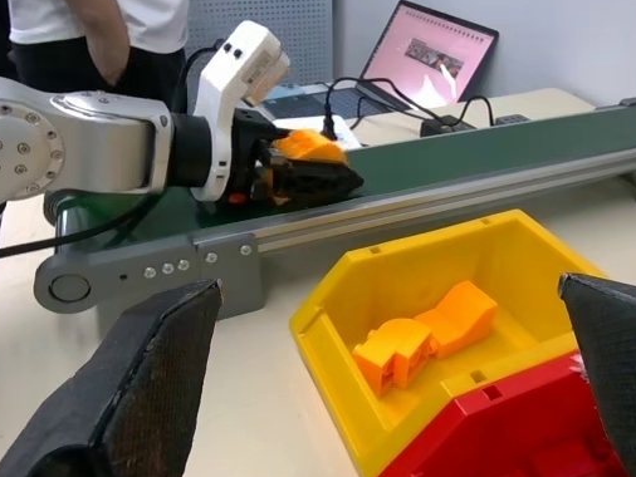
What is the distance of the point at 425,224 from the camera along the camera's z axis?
429 mm

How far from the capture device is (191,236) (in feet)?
1.117

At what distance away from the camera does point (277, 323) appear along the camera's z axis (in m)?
0.366

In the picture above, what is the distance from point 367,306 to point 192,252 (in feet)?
0.398

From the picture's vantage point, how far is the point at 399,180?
404 millimetres

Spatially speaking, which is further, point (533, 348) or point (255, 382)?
point (255, 382)

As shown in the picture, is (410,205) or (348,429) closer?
(348,429)

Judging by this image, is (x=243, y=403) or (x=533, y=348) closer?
(x=533, y=348)

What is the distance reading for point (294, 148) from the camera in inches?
13.98

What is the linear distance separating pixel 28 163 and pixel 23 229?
0.769 ft

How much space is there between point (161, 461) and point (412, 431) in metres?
0.177

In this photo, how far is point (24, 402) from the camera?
0.315 m

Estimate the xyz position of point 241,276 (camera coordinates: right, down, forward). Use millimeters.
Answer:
(-53, 27, 355)

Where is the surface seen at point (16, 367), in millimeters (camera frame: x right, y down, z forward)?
(-201, 86, 337)

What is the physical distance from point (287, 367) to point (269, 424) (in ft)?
0.146

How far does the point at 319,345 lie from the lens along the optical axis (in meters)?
0.298

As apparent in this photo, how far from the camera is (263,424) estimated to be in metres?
0.298
